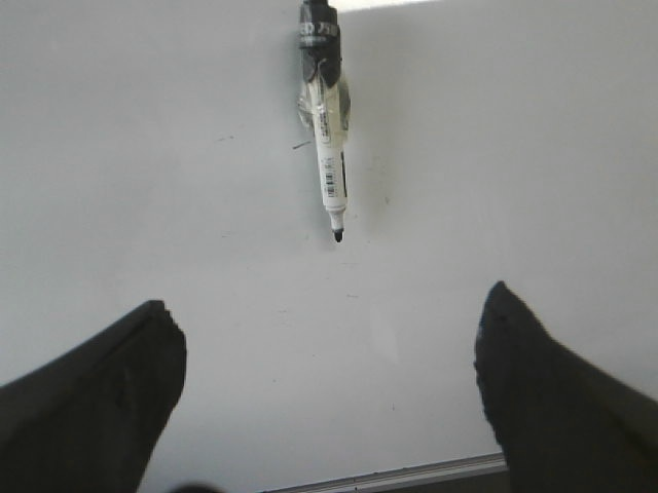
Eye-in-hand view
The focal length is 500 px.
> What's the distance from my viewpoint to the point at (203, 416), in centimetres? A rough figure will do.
Around 36 centimetres.
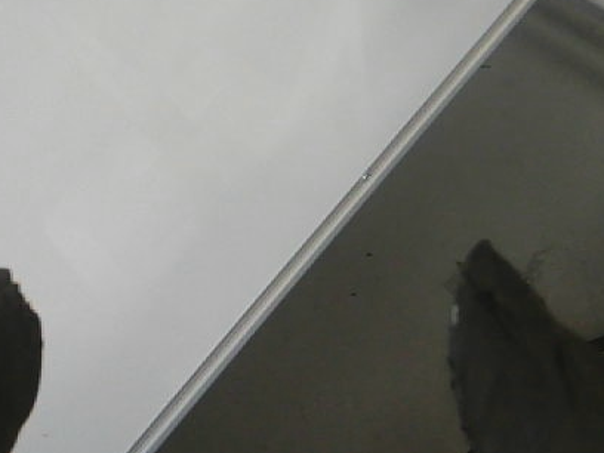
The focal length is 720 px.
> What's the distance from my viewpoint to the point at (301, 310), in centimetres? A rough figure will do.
Around 116 centimetres.
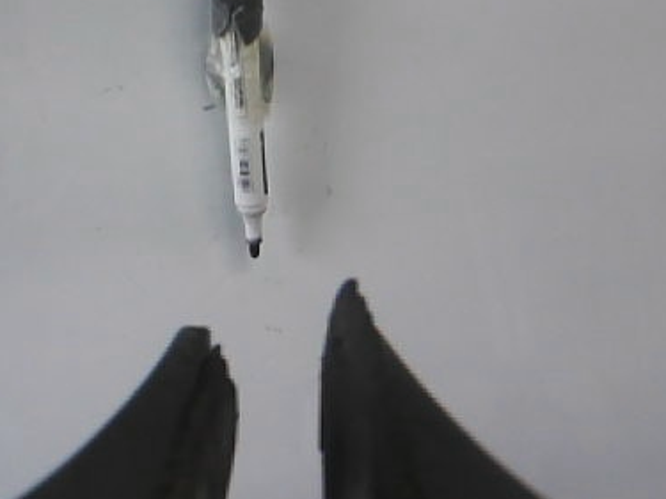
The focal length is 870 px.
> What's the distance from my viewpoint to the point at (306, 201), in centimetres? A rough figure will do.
Around 40 centimetres.
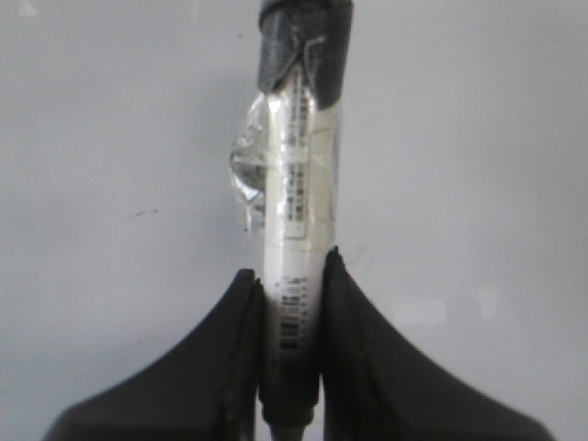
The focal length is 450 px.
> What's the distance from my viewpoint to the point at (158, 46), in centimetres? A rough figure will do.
Around 16 centimetres.
